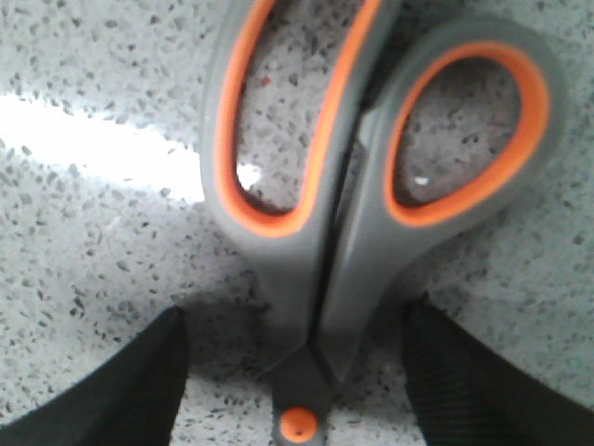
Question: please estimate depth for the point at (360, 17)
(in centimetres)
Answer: Roughly 9.5 centimetres

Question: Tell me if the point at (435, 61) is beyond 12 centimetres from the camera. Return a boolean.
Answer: False

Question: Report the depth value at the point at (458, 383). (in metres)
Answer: Roughly 0.082 metres

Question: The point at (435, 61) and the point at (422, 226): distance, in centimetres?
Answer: Roughly 3.6 centimetres

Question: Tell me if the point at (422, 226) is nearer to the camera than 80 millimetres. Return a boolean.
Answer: False

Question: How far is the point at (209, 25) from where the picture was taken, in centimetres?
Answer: Roughly 10.3 centimetres

